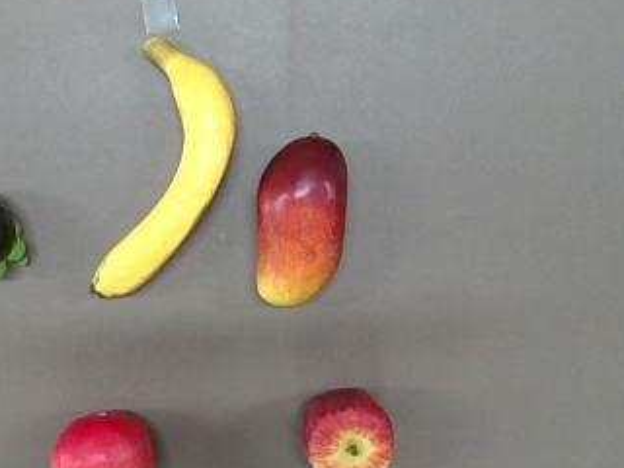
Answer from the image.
Relative to the camera, the fruits at 104,465 sits at a depth of 514 mm.
The camera is separated from the spot at 353,69 by 565 mm.
The estimated distance from the spot at 617,26 to the fruits at 104,465 is 481 mm.
The camera is separated from the spot at 550,270 by 593 mm.
The spot at 174,455 appears at a camera distance of 584 mm.
